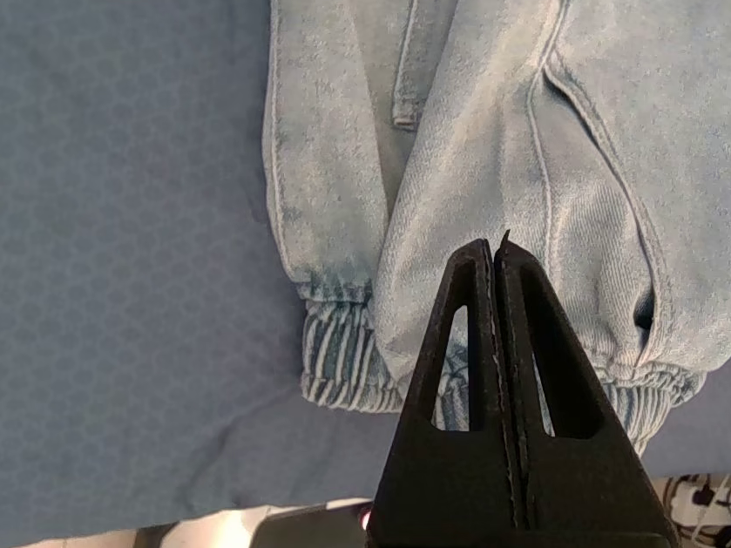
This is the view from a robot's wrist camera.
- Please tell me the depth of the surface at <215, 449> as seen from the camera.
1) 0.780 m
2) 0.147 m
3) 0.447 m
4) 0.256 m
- 4
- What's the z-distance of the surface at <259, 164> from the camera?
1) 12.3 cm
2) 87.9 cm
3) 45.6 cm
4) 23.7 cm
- 4
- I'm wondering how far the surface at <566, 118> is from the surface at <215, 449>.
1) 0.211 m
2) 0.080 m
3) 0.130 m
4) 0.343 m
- 1
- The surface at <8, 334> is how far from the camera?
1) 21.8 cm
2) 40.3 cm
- 1
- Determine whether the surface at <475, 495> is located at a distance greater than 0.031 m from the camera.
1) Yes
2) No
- 1
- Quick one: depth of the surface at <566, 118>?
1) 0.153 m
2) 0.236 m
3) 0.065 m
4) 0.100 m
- 2
